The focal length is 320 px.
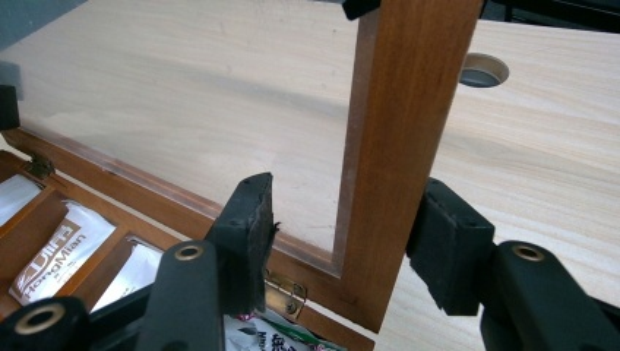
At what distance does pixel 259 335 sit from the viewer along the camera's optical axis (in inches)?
4.97

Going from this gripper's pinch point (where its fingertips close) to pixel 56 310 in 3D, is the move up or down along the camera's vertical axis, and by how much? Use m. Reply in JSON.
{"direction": "down", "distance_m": 0.017}

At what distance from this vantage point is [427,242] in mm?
82

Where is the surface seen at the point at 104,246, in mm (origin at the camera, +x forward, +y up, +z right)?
(154, -35, -100)

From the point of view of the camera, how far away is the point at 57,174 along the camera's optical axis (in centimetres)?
18.9

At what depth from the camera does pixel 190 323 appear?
0.049 metres

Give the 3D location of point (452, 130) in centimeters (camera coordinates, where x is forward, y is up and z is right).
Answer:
(24.0, 3.4, 10.8)

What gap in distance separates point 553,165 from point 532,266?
0.637 feet

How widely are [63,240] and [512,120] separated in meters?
0.309

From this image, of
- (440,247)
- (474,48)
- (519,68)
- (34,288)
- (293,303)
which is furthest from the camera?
(474,48)

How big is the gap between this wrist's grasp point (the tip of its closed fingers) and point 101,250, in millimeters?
121

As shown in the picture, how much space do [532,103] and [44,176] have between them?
34.4 centimetres

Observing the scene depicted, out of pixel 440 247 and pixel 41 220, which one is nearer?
pixel 440 247

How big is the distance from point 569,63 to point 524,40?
0.151ft

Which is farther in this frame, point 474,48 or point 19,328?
point 474,48

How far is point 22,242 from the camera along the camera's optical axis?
0.173 meters

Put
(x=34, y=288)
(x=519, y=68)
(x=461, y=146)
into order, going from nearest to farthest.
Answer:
(x=34, y=288), (x=461, y=146), (x=519, y=68)

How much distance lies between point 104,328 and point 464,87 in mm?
287

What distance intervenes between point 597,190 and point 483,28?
19.5 cm

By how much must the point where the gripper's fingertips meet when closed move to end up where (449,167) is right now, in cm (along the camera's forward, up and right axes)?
(10.8, 1.2, 8.9)

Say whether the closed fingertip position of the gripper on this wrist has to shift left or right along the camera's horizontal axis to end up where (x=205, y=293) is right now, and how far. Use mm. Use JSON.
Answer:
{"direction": "left", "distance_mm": 27}

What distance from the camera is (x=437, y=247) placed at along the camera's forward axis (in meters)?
0.078

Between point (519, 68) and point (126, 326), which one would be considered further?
point (519, 68)

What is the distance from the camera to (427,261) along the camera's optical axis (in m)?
0.083

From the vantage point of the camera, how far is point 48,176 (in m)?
0.189

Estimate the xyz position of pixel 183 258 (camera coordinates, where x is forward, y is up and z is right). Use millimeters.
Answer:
(65, -17, -26)

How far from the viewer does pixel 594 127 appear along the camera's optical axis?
0.743 ft
